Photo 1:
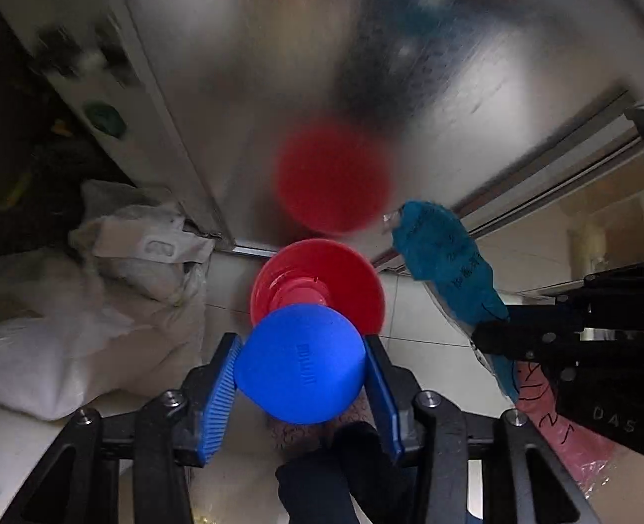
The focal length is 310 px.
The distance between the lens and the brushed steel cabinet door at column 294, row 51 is 158 mm.
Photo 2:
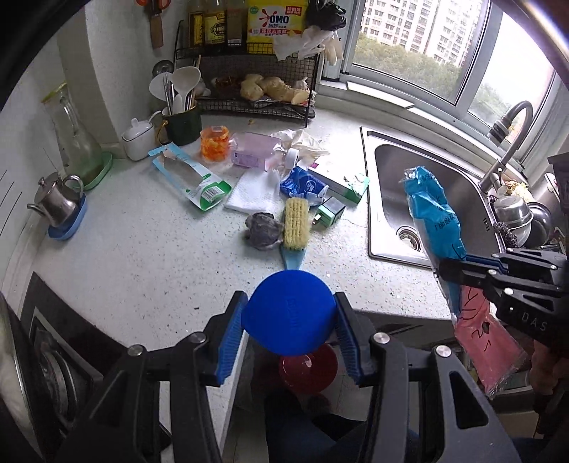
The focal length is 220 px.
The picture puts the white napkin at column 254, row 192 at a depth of 355 mm.
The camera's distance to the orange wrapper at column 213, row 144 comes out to 365 mm.
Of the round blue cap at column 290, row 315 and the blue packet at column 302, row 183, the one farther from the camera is the blue packet.
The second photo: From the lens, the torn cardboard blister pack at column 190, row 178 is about 359 mm away.
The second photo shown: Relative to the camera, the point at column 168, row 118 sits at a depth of 356 mm.
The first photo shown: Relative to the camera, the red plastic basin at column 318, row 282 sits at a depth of 600 mm.
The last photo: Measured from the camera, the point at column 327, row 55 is 374 mm away.
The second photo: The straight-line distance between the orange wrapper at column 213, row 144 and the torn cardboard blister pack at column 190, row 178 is 77 mm.
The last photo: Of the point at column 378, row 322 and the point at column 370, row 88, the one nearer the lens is the point at column 378, row 322.
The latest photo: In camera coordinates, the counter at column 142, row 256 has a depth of 284 mm.
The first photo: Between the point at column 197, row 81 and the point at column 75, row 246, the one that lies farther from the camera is the point at column 75, row 246.
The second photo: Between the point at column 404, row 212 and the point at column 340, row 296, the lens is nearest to the point at column 340, row 296.
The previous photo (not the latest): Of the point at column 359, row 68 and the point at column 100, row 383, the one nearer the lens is the point at column 359, row 68.
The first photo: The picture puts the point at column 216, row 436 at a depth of 72 mm.
